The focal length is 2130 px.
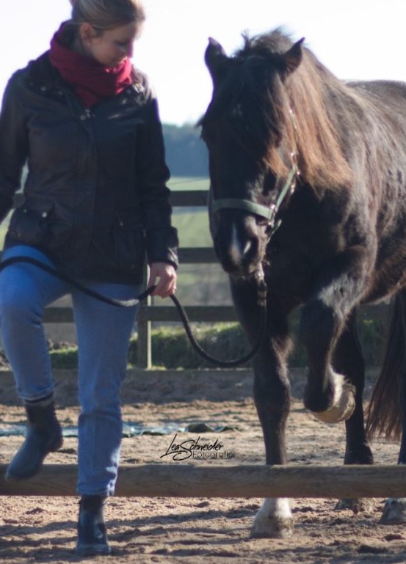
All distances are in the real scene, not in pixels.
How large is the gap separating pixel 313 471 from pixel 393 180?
303 centimetres

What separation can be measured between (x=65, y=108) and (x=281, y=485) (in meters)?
1.71

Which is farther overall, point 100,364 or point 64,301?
point 64,301

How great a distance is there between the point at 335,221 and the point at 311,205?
0.59 feet

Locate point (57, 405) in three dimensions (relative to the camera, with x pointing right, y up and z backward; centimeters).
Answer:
(-136, -116, -1991)

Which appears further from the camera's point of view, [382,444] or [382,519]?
[382,444]

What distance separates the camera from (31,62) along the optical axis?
7.89 m

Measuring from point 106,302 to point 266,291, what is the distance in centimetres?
172

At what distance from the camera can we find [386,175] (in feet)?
35.7

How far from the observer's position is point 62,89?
25.3ft

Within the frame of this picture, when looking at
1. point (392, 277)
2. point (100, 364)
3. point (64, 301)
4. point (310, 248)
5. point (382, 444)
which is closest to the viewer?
point (100, 364)

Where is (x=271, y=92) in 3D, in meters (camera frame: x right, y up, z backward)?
(0.27, 0.74, -8.31)

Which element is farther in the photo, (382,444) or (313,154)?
(382,444)

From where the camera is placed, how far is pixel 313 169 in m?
8.97

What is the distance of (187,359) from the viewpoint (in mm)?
23683

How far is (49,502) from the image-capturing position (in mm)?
10929

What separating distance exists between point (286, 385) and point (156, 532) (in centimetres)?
101

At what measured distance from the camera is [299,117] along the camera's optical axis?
8818 mm

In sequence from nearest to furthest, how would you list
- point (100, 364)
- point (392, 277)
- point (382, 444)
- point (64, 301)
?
point (100, 364), point (392, 277), point (382, 444), point (64, 301)

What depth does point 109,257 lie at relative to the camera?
784 cm

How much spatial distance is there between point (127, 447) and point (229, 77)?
20.1 feet

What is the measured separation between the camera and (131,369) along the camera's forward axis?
2166 cm

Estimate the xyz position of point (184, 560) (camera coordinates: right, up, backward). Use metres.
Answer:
(-0.07, -1.03, -7.87)
